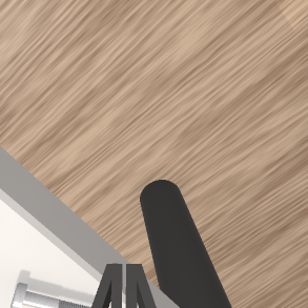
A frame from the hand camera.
**Question:** What's the camera depth reading for the bolt at (46, 303)? Report lengths in cm. Number only.
**Answer:** 13.5

**Question:** Depth to the spot at pixel (49, 289), please. Report lengths in cm. Number only.
**Answer:** 14.1

**Question:** How far does the spot at pixel (83, 128) lie from the point of view of this shot? Report lengths in cm. Number only.
**Answer:** 75.6

**Question:** How far is the spot at pixel (49, 289) away from the bolt at (46, 303)? Report lengths in cm. Number only.
**Answer:** 0.7

**Question:** distance the spot at pixel (36, 17) and the spot at pixel (196, 197)
Report lengths in cm. Number only.
**Answer:** 47.8

**Question:** Kindly provide the distance between the spot at pixel (54, 127) and the spot at pixel (249, 67). Report lengths in cm. Number only.
**Answer:** 38.9

**Question:** What's the depth to the spot at pixel (54, 127)? Report lengths in cm. Number only.
**Answer:** 74.6

**Question:** The spot at pixel (253, 164) — depth? Report lengths in cm. Number only.
**Answer:** 83.9

